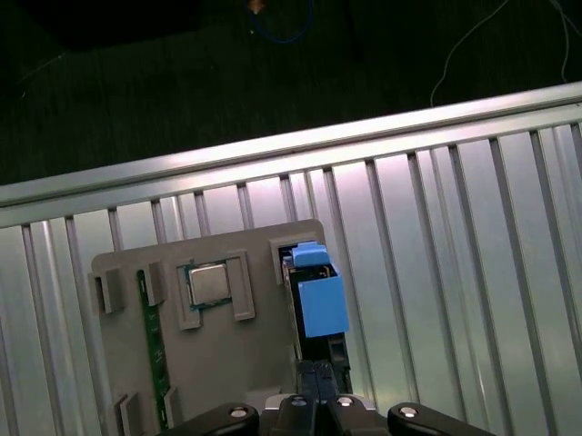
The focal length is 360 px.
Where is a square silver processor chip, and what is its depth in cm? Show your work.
Location: (209, 282)
Endpoints: (190, 288), (227, 281)
Apparent span = √((227 - 190)² + (288 - 281)²) = 38 px
Actual span ≈ 3.2 cm
Distance from the camera = focal length · actual span / apparent span = 360 · 3.2 / 38 = 30.3 cm
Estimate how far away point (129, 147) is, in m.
1.117
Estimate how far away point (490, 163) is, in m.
0.332
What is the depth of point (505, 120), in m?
0.334
